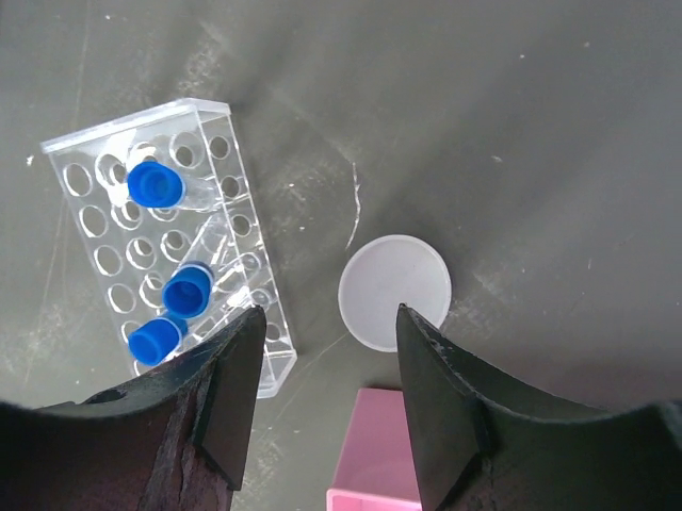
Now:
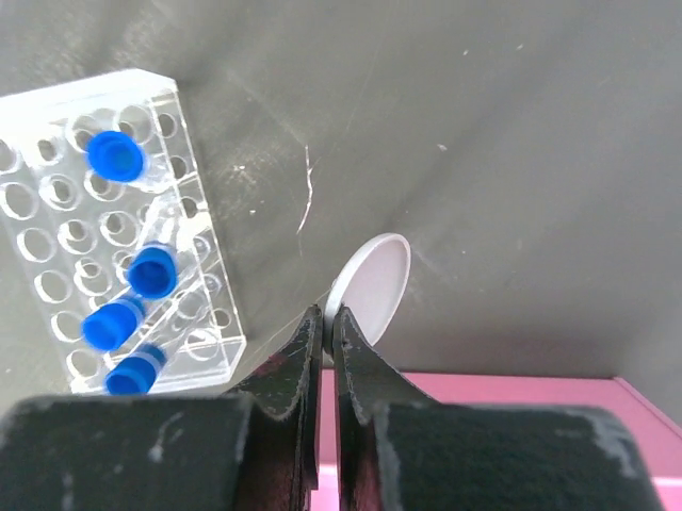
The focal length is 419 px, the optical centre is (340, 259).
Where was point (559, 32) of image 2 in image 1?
[635, 23]
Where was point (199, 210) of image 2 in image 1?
[251, 227]
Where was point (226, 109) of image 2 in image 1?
[276, 129]
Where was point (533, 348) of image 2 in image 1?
[607, 379]
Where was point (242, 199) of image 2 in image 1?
[292, 216]
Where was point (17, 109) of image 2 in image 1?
[91, 140]
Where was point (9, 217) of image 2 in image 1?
[86, 235]
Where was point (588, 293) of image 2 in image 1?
[677, 319]
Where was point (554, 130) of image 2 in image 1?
[630, 134]
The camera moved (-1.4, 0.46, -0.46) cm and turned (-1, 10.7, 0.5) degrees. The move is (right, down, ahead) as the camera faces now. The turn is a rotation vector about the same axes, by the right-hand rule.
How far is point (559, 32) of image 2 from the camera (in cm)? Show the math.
Match in image 1: (635, 23)
Lens distortion: small
Corrected for the turn = (635, 23) rotated by (1, -10.7, -0.5) degrees = (531, 36)
Parallax in x = 531 - 559 = -28 px
Pixels from centre = 531 - 340 = 191 px
Depth = (focal length · move right - pixels from centre · move ahead) / parallax = (419 · (-1.4) - 191 · (-0.46)) / (-28) = (-586.6 - (-87.86)) / (-28) = -498.74 / (-28) = 17.8 cm
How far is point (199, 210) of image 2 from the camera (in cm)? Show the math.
Match in image 1: (251, 227)
Lens distortion: small
Corrected for the turn = (251, 227) rotated by (1, -10.7, -0.5) degrees = (164, 219)
Parallax in x = 164 - 199 = -35 px
Pixels from centre = 164 - 340 = -176 px
Depth = (focal length · move right - pixels from centre · move ahead) / parallax = (419 · (-1.4) - (-176) · (-0.46)) / (-35) = (-586.6 - 80.96) / (-35) = -667.56 / (-35) = 19.1 cm
